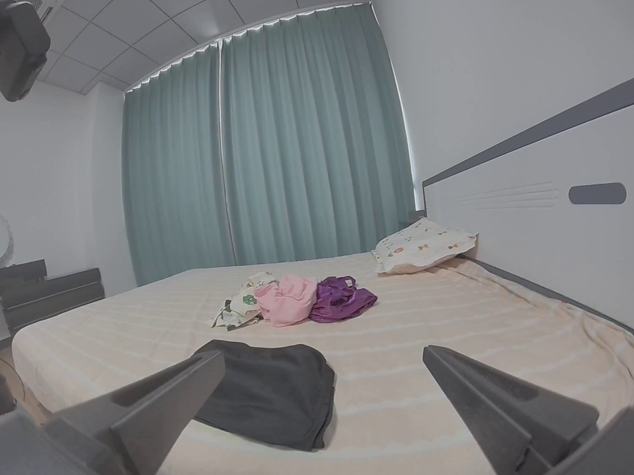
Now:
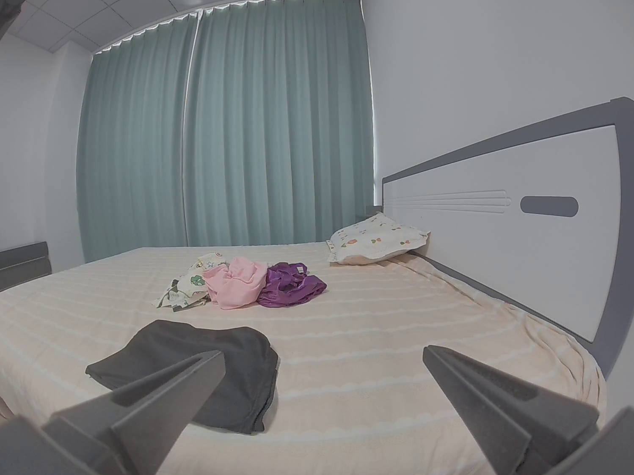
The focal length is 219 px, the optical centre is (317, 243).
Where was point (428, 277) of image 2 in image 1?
[480, 281]
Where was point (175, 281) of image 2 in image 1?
[228, 301]
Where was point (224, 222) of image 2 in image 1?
[269, 240]
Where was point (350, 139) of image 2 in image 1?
[384, 146]
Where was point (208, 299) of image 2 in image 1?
[261, 317]
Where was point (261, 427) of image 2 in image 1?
[321, 444]
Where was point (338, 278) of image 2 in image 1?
[388, 289]
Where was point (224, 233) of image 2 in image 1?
[271, 250]
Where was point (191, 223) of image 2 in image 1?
[238, 243]
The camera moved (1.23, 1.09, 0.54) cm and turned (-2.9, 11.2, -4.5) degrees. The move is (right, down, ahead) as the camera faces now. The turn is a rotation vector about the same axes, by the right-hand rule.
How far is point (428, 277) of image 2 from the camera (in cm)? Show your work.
In image 1: (480, 281)
Lens distortion: too large to triangulate
Depth: about 73.7 cm
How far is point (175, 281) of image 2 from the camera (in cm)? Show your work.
In image 1: (228, 301)
Lens distortion: too large to triangulate
Depth: about 61.4 cm
